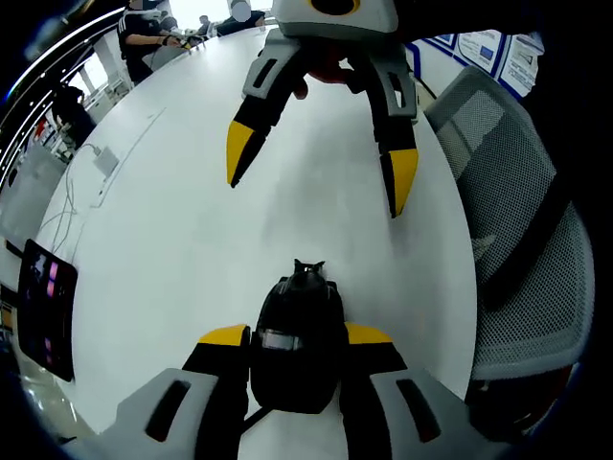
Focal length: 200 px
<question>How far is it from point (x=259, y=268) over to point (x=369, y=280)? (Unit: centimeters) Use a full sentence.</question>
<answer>The 3D distance between point (x=259, y=268) and point (x=369, y=280) comes to 10.2 centimeters.</answer>
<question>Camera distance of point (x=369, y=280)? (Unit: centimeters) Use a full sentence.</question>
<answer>Looking through the camera, point (x=369, y=280) is about 17.6 centimeters away.</answer>
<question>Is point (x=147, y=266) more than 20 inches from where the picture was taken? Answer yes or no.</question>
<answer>no</answer>
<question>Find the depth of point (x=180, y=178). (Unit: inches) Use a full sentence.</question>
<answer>From where the picture was taken, point (x=180, y=178) is about 9.3 inches away.</answer>
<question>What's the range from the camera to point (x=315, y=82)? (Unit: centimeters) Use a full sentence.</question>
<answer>The camera is separated from point (x=315, y=82) by 33.1 centimeters.</answer>
